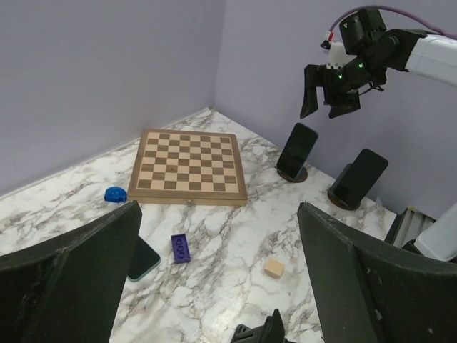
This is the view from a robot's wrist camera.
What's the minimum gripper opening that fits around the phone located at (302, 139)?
2.7 inches

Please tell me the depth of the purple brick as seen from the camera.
22.6 inches

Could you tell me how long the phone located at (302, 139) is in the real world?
5.8 inches

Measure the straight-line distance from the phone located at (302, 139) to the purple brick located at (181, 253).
16.6 inches

